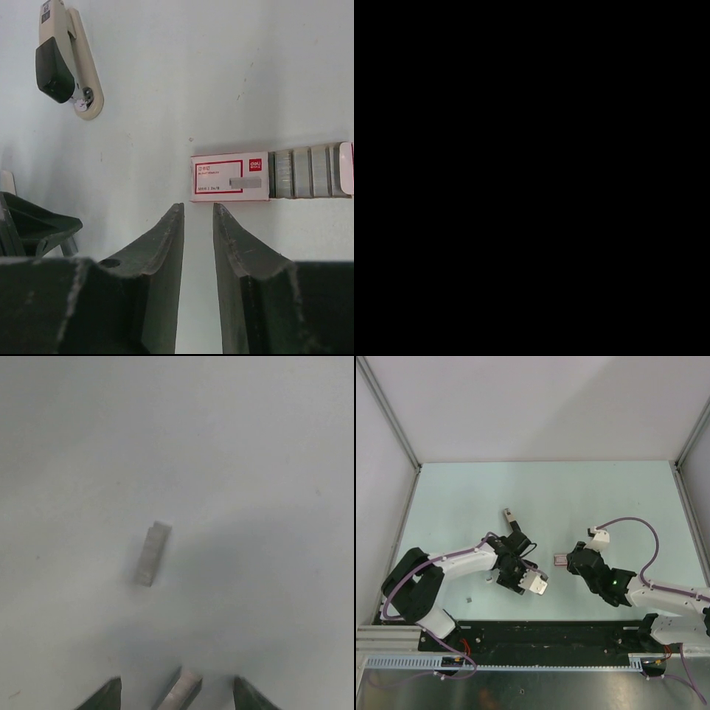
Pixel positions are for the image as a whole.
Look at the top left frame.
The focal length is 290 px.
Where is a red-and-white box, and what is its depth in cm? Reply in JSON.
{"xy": [231, 179], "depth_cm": 23.4}
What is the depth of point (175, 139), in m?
0.273
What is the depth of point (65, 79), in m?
0.275
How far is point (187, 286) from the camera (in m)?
0.247
